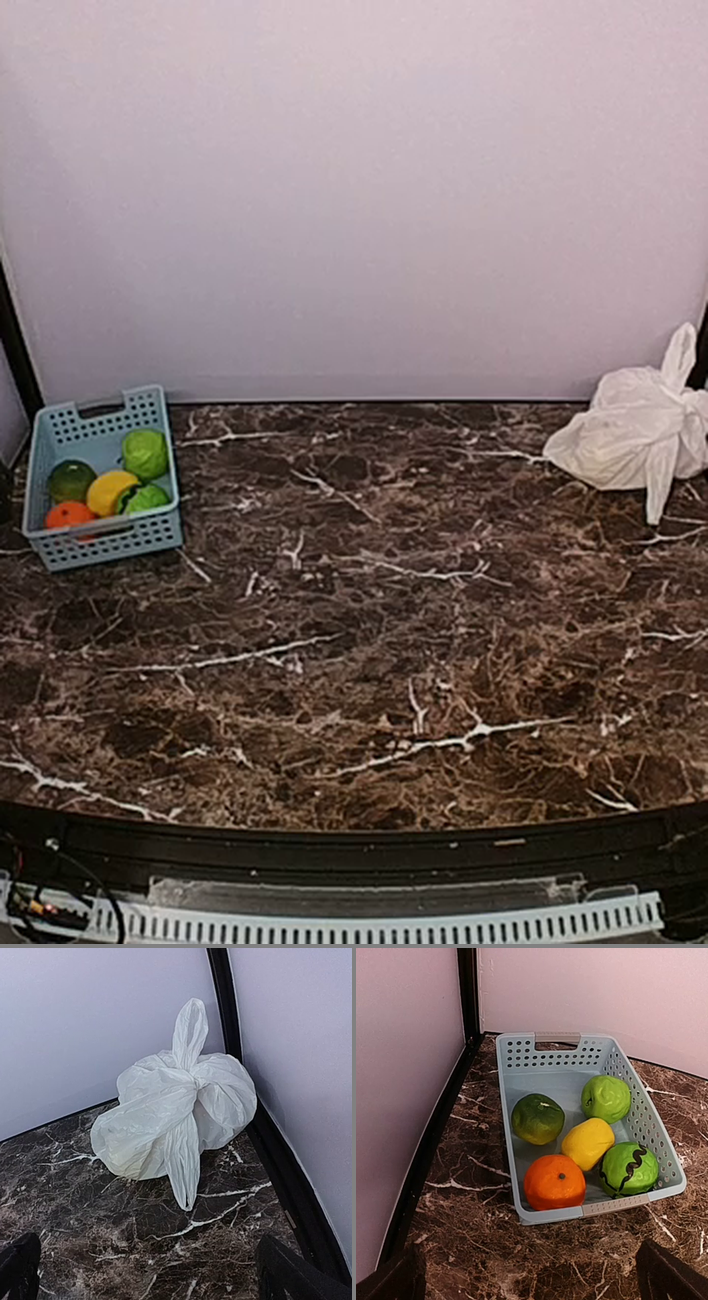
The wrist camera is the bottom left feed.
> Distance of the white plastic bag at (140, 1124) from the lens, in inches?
~12.7 in
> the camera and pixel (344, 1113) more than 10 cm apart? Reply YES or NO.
YES
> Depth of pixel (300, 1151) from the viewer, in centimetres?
~38.1 cm
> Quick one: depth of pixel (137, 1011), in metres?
~0.460 m
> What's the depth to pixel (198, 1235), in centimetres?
~32.0 cm
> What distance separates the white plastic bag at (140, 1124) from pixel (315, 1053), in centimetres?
~23.9 cm
